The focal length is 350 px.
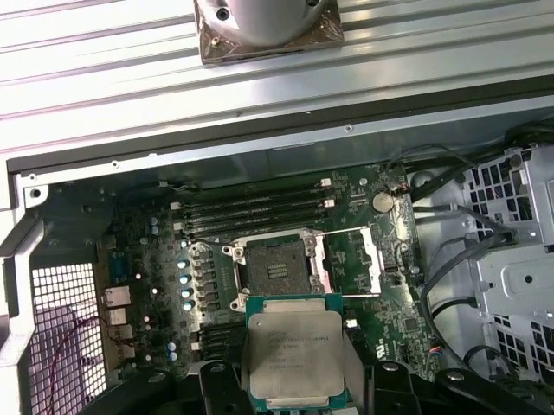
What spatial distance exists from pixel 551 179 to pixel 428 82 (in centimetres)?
15.7

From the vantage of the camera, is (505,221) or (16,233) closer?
(16,233)

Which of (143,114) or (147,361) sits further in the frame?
(143,114)

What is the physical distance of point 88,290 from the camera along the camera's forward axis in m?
0.296

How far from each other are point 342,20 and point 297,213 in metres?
0.227

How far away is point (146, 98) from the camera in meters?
0.377

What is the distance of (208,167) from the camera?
0.273 metres

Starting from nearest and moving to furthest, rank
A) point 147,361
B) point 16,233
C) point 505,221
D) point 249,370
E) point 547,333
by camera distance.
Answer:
point 249,370 → point 16,233 → point 547,333 → point 505,221 → point 147,361

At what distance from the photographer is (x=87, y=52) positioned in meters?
0.380

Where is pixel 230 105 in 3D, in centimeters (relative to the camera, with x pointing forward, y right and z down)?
(37.4, -4.8, -11.5)

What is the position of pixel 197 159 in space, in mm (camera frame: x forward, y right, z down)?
(202, -45, -31)

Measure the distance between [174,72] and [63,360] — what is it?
11.79 inches

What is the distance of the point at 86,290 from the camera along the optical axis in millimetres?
293

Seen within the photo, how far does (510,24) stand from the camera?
1.188 feet

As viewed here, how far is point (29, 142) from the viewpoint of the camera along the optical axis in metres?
0.366

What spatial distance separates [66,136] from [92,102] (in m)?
0.046

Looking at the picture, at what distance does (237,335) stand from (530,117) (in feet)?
0.866

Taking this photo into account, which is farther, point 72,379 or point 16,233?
point 72,379

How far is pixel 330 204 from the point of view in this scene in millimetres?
328

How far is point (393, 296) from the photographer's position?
1.103ft

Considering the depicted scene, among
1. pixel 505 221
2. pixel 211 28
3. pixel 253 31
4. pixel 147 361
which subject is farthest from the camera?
pixel 211 28

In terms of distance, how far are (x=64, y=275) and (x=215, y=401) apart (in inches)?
9.19

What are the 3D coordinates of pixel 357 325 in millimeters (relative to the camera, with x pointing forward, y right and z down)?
(332, 81, 111)
